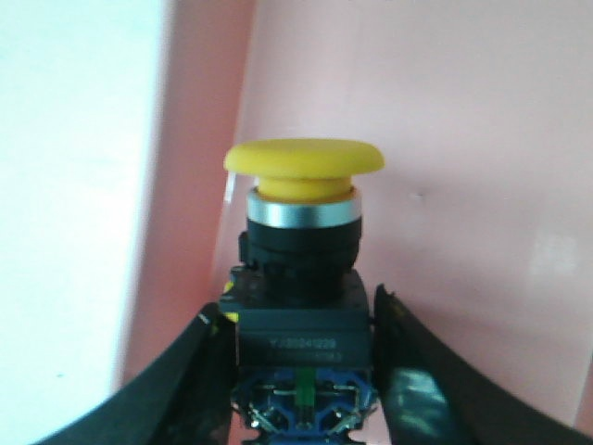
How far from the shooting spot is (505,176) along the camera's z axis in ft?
0.84

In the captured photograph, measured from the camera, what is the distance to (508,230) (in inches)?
10.18

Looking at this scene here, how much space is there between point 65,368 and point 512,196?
28.7cm

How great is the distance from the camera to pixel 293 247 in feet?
0.35

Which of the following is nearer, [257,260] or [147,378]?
[147,378]

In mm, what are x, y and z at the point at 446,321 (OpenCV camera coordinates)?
(88, 63, 265)

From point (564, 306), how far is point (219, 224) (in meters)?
0.20

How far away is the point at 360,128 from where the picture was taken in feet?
0.85

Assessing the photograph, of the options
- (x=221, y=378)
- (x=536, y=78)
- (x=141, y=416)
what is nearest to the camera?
(x=141, y=416)

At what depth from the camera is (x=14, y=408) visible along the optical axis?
0.29m

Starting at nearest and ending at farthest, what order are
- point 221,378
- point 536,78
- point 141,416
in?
point 141,416
point 221,378
point 536,78

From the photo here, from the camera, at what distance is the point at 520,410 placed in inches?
2.65

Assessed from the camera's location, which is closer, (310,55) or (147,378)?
(147,378)

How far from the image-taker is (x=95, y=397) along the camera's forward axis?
0.941 feet

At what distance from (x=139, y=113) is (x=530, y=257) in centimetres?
24.0

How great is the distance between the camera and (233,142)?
0.26 m

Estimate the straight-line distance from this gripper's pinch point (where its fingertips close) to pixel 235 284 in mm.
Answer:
22

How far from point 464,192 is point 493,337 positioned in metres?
0.09

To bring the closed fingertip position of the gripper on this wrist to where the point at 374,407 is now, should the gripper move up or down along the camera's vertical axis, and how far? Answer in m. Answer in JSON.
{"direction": "down", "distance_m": 0.018}

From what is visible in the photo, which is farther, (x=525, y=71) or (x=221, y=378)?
(x=525, y=71)

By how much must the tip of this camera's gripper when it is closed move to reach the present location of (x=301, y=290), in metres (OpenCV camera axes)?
(-0.001, -0.013, -0.006)

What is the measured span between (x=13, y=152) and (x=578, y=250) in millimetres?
335

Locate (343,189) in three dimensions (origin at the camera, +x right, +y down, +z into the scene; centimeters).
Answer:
(1.2, -0.5, 10.8)

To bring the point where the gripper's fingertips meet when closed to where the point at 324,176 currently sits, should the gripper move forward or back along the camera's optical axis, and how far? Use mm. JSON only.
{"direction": "back", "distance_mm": 17}

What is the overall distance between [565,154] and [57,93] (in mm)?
293

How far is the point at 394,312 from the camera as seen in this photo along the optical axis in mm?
102

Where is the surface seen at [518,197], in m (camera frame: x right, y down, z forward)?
(0.125, -0.008, 0.257)
